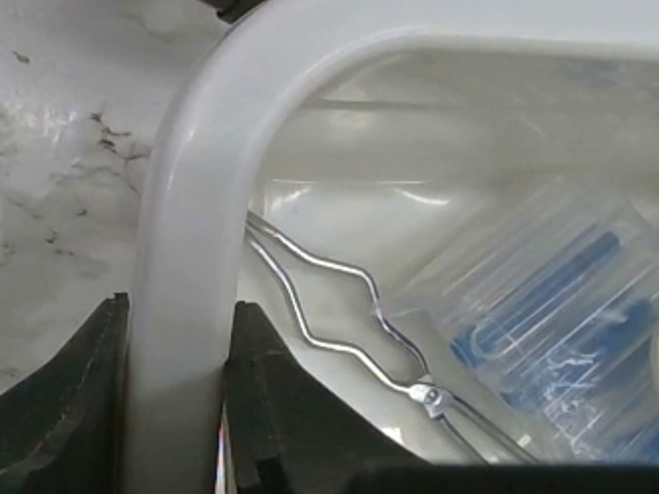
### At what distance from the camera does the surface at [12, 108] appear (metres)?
Somewhere near 0.260 m.

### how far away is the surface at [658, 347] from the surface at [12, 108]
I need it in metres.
That's roughly 0.223 m.

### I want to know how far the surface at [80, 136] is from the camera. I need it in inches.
Close to 10.6 in.

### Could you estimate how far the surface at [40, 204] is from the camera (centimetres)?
It's 26.5 cm away.

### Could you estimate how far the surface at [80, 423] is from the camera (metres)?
Close to 0.084 m.

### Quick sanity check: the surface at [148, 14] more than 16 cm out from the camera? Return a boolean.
True

